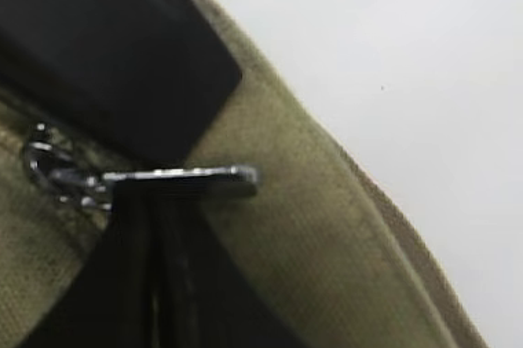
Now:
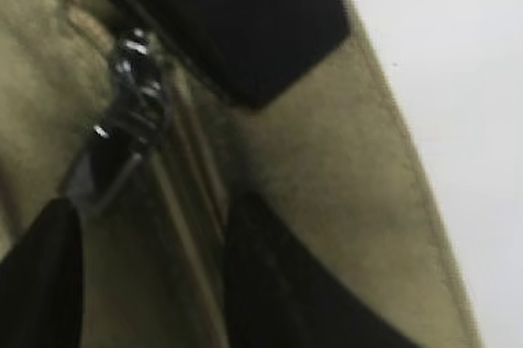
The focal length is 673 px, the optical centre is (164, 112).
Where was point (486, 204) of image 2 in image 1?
[508, 186]
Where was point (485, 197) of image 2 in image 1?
[505, 180]
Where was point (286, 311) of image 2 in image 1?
on the gripper
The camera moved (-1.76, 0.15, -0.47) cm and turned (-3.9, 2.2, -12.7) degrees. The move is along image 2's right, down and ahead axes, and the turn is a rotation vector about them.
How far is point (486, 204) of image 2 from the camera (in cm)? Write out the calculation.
Same point in image 1: (508, 186)
Lens distortion: small
Corrected for the turn = (508, 186) rotated by (3.9, -2.2, 12.7) degrees = (455, 208)
Parallax in x = 455 − 486 = -31 px
Pixels from centre = 455 − 164 = 291 px
Depth = (focal length × move right − pixels from centre × move ahead) / parallax = (673 × (-1.76) − 291 × (-0.47)) / (-31) = (-1184.48 − (-136.77)) / (-31) = -1047.71 / (-31) = 33.8 cm
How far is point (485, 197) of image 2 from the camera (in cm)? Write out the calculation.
Same point in image 1: (505, 180)
Lens distortion: small
Corrected for the turn = (505, 180) rotated by (3.9, -2.2, 12.7) degrees = (453, 202)
Parallax in x = 453 − 485 = -32 px
Pixels from centre = 453 − 164 = 289 px
Depth = (focal length × move right − pixels from centre × move ahead) / parallax = (673 × (-1.76) − 289 × (-0.47)) / (-32) = (-1184.48 − (-135.83)) / (-32) = -1048.65 / (-32) = 32.8 cm
